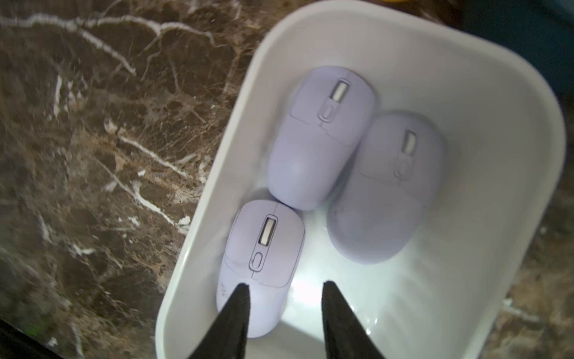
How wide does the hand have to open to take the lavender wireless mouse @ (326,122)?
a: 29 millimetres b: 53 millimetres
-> b
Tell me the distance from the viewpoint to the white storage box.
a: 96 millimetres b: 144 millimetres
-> b
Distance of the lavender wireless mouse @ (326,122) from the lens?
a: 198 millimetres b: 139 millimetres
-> b
